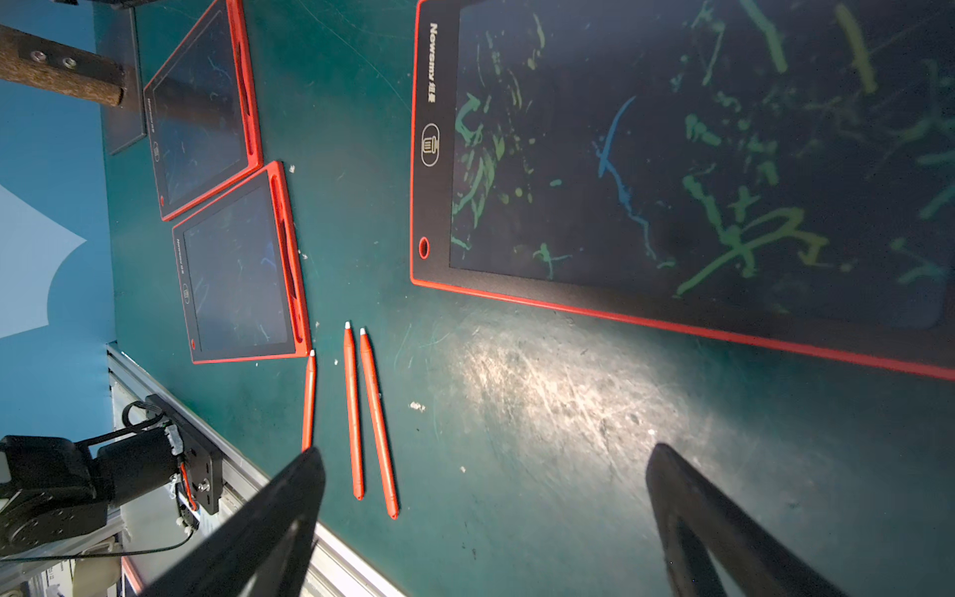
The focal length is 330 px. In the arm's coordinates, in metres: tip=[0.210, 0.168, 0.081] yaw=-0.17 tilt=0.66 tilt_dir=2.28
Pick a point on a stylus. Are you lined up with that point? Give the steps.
Stylus: pixel (366, 345)
Spot straight below the gripper: (560, 387)
Offset right in the image: about -0.131 m
Offset up in the image: about 0.003 m
Image right, in the arm's axes = (cos(yaw), sin(yaw)) = (cos(-0.17), sin(-0.17)) = (0.986, -0.169)
Image up, in the arm's axes = (-sin(yaw), cos(yaw)) = (0.169, 0.986)
Move = offset right * image right + offset up * image up = -0.131 * (0.986, -0.169) + 0.003 * (0.169, 0.986) = (-0.129, 0.025) m
Goal = tip + move = (0.210, 0.168) + (-0.129, 0.025) = (0.081, 0.193) m
Distance to move = sqrt((-0.129)^2 + 0.025^2) = 0.131 m
Lined up (within 0.02 m)? 0.131 >= 0.02, so no
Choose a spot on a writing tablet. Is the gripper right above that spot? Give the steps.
Writing tablet: pixel (237, 249)
Spot straight below the gripper: (560, 387)
Offset right in the image: about -0.302 m
Offset up in the image: about 0.063 m
Image right, in the arm's axes = (cos(yaw), sin(yaw)) = (cos(-0.17), sin(-0.17)) = (0.986, -0.169)
Image up, in the arm's axes = (-sin(yaw), cos(yaw)) = (0.169, 0.986)
Move = offset right * image right + offset up * image up = -0.302 * (0.986, -0.169) + 0.063 * (0.169, 0.986) = (-0.287, 0.113) m
Goal = tip + move = (0.210, 0.168) + (-0.287, 0.113) = (-0.077, 0.281) m
Distance to move = sqrt((-0.287)^2 + 0.113^2) = 0.308 m
Lined up (within 0.02 m)? 0.308 >= 0.02, so no
